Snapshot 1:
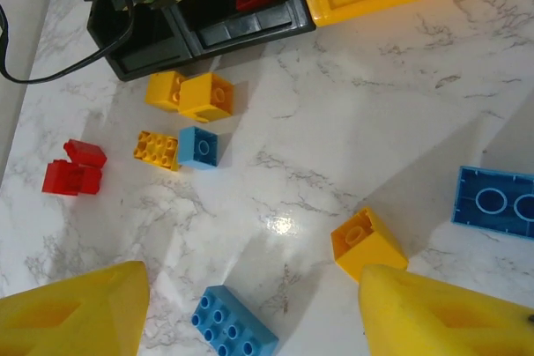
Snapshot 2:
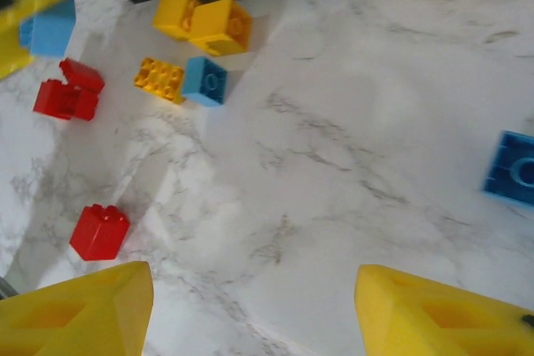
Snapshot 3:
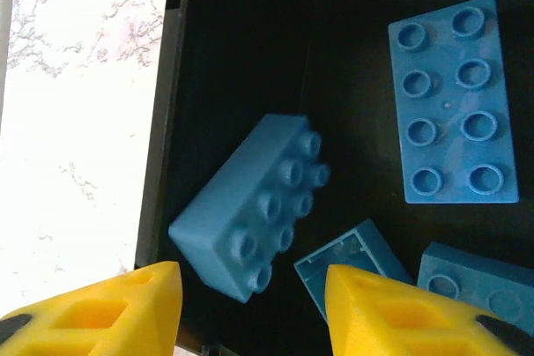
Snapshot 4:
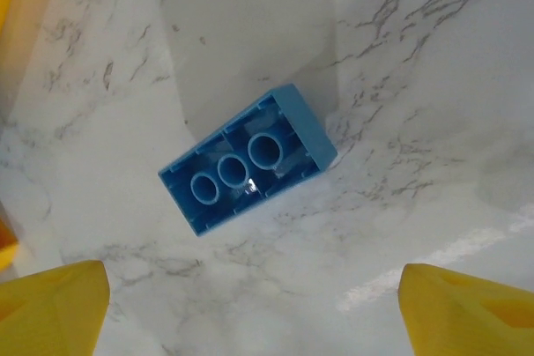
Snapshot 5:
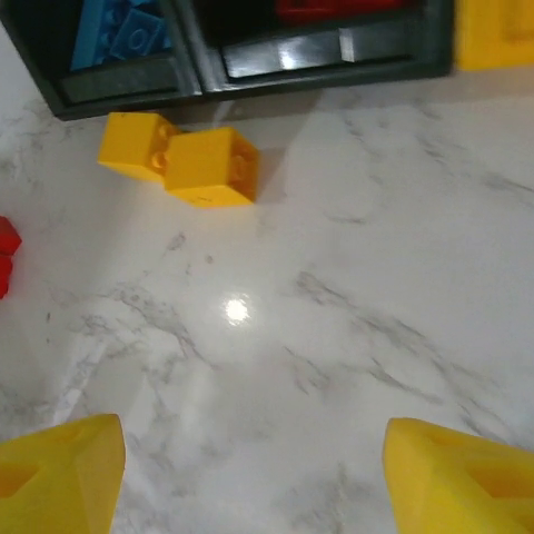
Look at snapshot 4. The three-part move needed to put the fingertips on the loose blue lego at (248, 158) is 0.1 in left, 0.6 in up and 1.7 in forward.
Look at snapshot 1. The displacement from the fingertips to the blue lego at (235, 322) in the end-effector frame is 0.5 in left, 5.7 in down and 4.0 in forward.
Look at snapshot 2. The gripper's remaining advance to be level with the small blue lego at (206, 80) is 8.1 in.
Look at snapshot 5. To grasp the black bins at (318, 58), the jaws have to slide right.
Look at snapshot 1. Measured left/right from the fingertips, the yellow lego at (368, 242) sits 2.5 in right.
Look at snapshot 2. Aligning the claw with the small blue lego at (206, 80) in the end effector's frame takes 1.5 in left and 0.2 in up.
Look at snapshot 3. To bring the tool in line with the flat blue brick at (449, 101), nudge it right.
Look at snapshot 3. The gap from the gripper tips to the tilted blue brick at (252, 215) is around 0.9 in.
